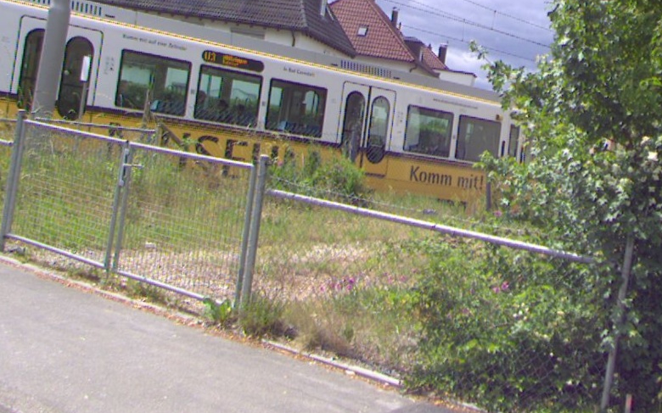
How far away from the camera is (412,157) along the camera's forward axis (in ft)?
71.3

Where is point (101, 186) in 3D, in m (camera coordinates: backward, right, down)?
(-10.90, -2.79, -0.26)

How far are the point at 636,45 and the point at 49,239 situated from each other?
18.8 feet

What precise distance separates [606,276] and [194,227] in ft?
20.5

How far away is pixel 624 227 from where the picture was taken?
425 centimetres

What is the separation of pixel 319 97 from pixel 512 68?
15.6 meters

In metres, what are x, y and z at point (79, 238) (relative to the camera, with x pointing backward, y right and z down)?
(-8.30, -2.31, 0.27)

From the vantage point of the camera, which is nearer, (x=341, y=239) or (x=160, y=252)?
(x=160, y=252)

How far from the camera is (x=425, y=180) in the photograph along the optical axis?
21.9m

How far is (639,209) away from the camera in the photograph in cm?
436

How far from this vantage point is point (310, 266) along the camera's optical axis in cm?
871

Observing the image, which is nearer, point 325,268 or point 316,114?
point 325,268

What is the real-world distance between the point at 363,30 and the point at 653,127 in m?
54.9

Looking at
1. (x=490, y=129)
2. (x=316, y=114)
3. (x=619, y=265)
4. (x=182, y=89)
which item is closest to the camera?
(x=619, y=265)

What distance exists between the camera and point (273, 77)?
19.7 meters

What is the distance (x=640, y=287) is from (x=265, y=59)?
15982mm

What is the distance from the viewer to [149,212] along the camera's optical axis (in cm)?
1074

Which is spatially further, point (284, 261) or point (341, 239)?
point (341, 239)

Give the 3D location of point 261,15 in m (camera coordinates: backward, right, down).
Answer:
(-41.05, -3.26, -8.94)

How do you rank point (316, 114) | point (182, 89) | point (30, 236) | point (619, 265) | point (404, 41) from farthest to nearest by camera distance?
1. point (404, 41)
2. point (316, 114)
3. point (182, 89)
4. point (30, 236)
5. point (619, 265)

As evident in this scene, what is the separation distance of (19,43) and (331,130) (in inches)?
280

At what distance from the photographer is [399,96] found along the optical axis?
841 inches

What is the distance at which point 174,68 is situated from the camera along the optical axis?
18.6 meters
